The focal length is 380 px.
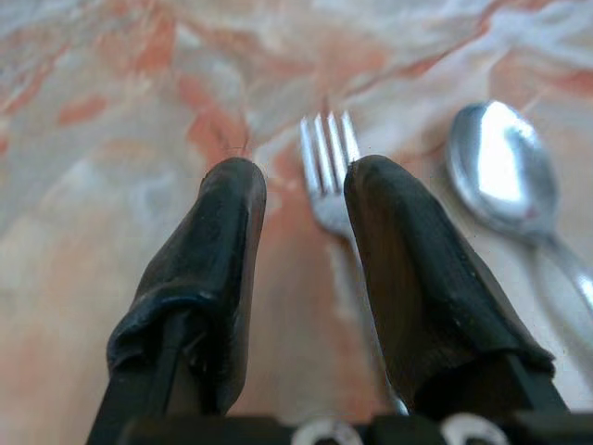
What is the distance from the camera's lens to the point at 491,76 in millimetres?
195

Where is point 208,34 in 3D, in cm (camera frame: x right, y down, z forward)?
(-5.5, -11.4, 23.3)

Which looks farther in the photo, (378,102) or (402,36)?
(402,36)

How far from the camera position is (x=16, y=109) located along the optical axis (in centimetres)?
19.8

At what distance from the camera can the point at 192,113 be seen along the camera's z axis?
0.188m

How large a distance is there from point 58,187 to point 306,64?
0.141 m

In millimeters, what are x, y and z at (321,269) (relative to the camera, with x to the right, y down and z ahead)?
(9, 19, 130)

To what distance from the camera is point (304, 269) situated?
0.429 feet

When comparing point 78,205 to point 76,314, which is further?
point 78,205

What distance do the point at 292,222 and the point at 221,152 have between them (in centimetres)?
5.2

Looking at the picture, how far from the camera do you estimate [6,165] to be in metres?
0.172

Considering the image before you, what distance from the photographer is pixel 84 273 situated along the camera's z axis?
0.136 meters

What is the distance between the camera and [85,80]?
211 millimetres

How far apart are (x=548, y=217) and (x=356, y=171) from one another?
7.6cm

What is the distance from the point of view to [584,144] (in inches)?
6.40

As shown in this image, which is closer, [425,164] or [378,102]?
[425,164]

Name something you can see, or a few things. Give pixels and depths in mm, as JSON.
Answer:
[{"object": "spoon", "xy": [500, 171], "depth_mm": 130}, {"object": "fork", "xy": [325, 168], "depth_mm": 159}]

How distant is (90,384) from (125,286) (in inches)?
1.31
